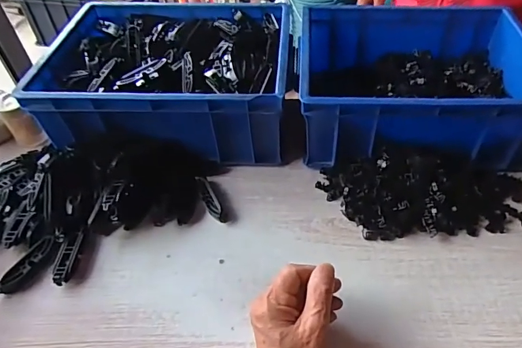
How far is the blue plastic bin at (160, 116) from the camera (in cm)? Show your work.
Edges: (14, 88), (286, 91)
Actual size ~ 41.8 cm
Apparent size = sqrt((286 - 14)**2 + (91 - 88)**2) = 272 px
Focal length ~ 400 px
Distance = focal length * actual size / apparent size = 400 * 41.8 / 272 = 61.5 cm
